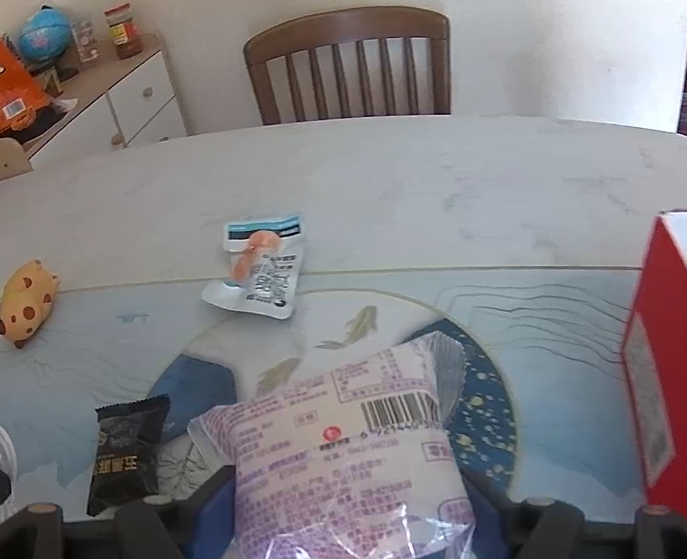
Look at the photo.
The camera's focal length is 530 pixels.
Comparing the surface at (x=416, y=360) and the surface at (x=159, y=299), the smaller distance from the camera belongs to the surface at (x=416, y=360).
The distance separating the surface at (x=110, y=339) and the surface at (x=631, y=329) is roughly 38.7 cm.
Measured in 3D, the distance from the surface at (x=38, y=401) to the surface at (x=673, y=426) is 43.1 cm.
